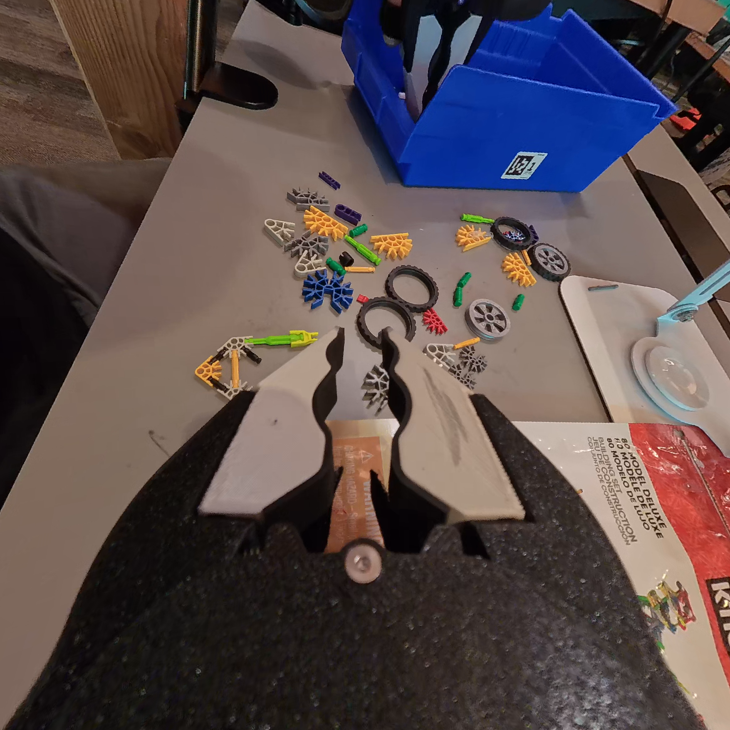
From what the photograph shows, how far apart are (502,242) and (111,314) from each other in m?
0.33

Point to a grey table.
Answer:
(195, 276)

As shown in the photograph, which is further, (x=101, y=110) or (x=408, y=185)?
(x=101, y=110)

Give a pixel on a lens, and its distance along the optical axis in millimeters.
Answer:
[672,379], 272 millimeters

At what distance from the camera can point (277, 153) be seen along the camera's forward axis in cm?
29.3

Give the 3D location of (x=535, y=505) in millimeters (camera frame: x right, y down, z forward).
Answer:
(36, 29, 65)

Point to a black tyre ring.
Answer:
[370,319]

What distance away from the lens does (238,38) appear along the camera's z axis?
1.196 feet

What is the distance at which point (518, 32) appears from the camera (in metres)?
0.39

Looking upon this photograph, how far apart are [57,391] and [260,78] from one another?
1.170 feet

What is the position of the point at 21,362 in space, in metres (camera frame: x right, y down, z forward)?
(-0.215, -0.002, 0.195)

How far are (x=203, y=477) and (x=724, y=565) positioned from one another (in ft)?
1.07

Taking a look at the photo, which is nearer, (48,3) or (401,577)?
(401,577)

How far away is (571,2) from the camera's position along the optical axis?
0.53 metres

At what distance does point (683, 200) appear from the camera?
0.48 metres

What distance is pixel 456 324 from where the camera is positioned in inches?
10.04

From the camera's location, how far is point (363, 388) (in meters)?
0.21

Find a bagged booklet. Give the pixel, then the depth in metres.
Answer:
[635, 496], 0.215 metres

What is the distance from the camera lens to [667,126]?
2499 mm

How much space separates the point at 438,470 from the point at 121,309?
215mm

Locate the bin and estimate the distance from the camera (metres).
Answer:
[516, 127], 0.285 metres

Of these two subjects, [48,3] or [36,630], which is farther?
[48,3]
